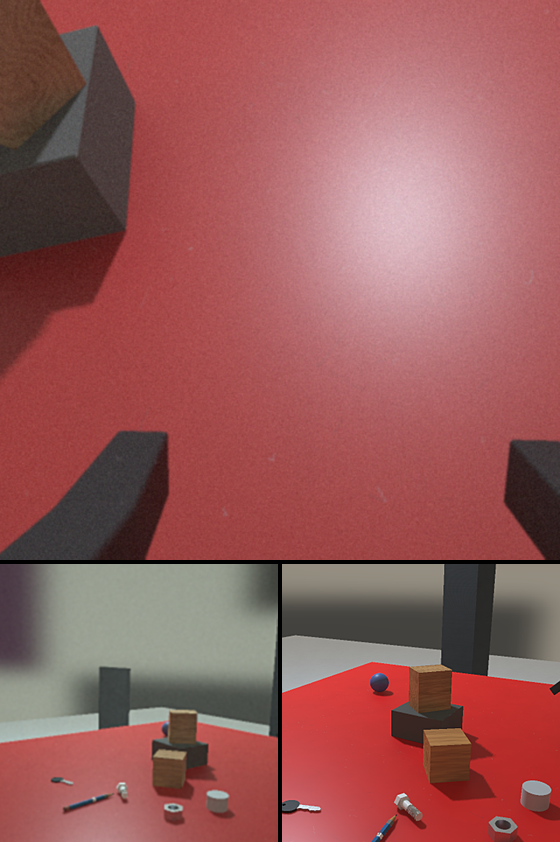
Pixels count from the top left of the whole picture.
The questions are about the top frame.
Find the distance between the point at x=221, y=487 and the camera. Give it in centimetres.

It's 17.2 cm away.

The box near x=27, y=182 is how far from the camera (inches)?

Roughly 8.4 in.

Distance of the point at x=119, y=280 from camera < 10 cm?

No.

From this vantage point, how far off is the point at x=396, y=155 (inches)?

Estimated at 9.4 in.

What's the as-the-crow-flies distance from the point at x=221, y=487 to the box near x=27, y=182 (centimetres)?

~13.9 cm

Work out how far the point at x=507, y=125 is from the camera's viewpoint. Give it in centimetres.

Roughly 23.6 cm from the viewpoint.

